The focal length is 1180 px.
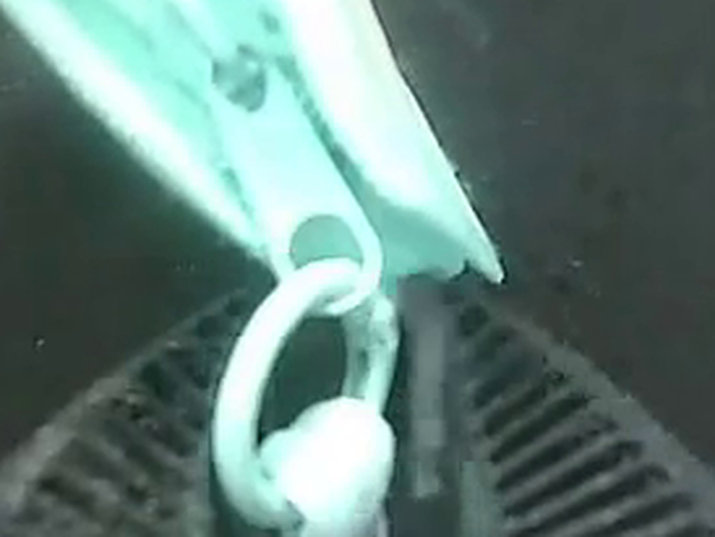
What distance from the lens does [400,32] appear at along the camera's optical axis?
0.323m

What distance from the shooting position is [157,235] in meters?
0.280

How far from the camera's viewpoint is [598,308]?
0.314m

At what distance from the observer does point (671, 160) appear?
0.340 m

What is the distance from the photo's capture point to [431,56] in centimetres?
32.3

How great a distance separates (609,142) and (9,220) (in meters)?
0.165

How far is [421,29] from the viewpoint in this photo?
1.068 feet

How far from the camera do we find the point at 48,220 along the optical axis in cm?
27.3

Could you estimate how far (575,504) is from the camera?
10.0 cm

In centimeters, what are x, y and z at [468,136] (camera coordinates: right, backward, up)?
(3.0, -31.9, 3.6)

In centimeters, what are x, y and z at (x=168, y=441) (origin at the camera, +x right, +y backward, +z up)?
(-1.7, -11.0, -1.5)

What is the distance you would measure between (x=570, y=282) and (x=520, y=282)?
1.5cm

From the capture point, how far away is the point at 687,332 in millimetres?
321

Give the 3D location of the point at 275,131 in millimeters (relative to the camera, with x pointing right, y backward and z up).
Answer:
(-9, -132, 15)

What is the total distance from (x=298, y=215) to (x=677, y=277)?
8.52 inches
